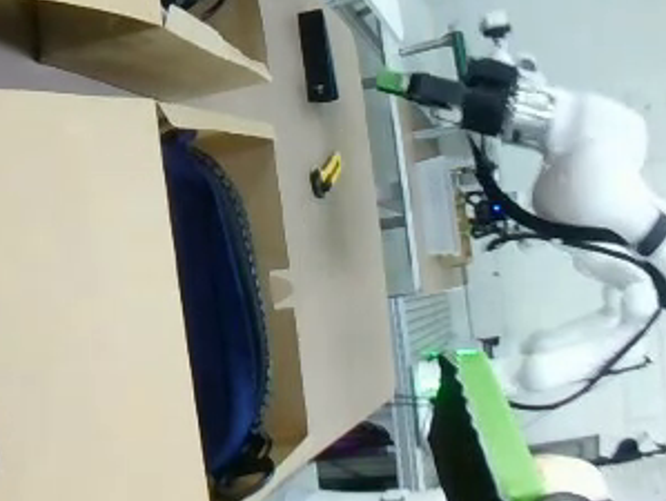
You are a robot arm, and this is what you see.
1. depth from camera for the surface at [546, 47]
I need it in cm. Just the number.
381
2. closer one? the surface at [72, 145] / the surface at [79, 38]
surface at [72, 145]
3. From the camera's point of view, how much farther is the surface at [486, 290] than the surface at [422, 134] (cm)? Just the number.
123
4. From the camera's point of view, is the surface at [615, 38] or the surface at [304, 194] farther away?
surface at [615, 38]
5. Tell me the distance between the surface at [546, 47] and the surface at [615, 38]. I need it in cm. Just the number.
35
